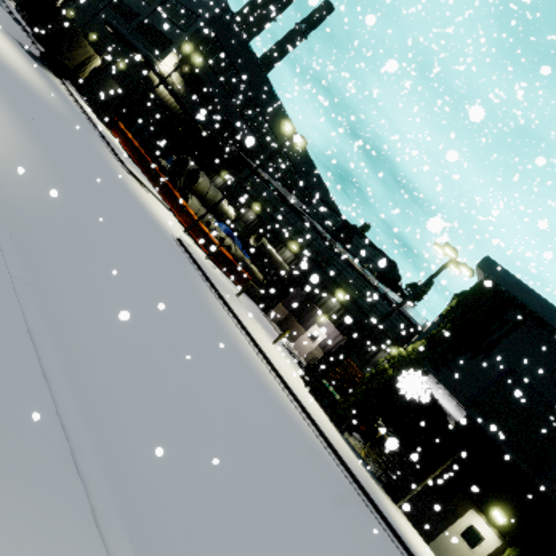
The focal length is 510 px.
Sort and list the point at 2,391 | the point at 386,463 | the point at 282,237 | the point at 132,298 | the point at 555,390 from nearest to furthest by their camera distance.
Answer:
the point at 2,391, the point at 132,298, the point at 555,390, the point at 386,463, the point at 282,237

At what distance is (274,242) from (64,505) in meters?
38.8

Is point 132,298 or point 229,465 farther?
point 132,298

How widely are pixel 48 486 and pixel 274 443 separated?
9.67 metres

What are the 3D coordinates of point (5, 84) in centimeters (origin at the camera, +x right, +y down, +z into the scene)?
(-1025, -728, 1854)

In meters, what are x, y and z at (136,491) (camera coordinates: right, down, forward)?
(-1.68, 2.51, 5.97)

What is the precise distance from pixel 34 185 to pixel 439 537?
66.1ft

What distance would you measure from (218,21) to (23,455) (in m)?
47.0

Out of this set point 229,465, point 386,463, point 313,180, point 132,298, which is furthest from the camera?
point 313,180

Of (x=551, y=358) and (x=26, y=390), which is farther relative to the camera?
(x=551, y=358)

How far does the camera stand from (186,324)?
1481cm

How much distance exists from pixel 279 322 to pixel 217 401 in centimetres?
2995

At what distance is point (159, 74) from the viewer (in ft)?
142

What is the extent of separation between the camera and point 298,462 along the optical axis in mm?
14177

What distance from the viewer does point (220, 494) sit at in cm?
799

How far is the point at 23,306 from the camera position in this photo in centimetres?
617

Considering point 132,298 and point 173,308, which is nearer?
point 132,298

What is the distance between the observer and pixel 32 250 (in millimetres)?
8707

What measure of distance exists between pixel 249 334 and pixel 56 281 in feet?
49.5

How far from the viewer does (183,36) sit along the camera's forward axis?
145 ft

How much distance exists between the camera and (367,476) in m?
21.5

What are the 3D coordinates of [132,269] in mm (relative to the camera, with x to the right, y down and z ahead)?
(-4086, -234, 14000)

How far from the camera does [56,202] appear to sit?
40.7 feet
